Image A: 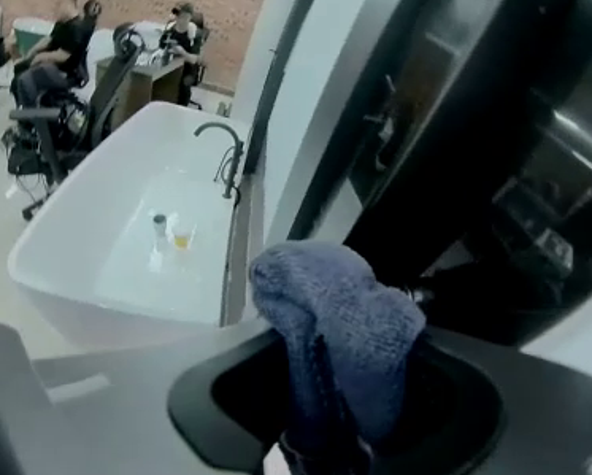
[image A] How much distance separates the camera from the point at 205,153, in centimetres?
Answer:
157.9
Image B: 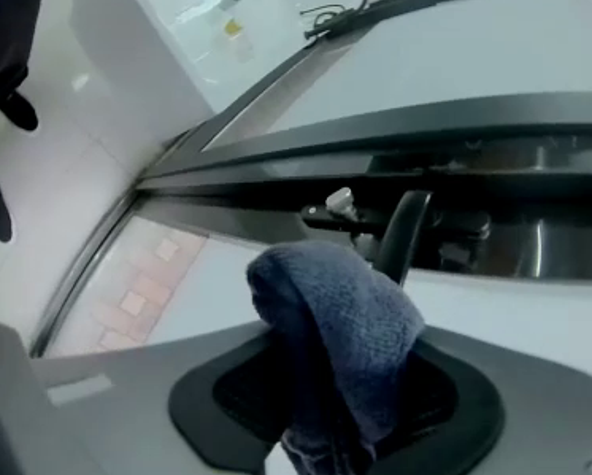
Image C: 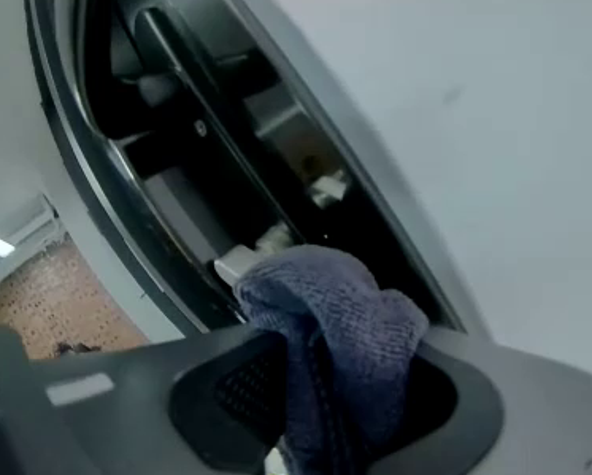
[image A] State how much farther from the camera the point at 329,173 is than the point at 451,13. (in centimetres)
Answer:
8.7
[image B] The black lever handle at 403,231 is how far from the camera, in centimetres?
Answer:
15.2
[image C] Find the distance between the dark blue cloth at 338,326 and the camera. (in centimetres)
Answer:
8.1
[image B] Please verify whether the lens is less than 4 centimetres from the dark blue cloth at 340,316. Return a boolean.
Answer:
False
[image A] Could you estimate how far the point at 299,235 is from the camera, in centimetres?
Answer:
18.5
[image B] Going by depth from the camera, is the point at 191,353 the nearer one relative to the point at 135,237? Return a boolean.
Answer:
True
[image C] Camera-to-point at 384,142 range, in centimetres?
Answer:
7.7
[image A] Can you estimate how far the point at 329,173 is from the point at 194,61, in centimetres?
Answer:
267.8
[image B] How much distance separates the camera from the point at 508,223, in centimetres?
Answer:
15.3
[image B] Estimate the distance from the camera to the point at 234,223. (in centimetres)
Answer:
39.2
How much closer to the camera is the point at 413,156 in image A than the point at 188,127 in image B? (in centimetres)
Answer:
64.9
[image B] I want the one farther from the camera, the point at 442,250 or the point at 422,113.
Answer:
point at 422,113
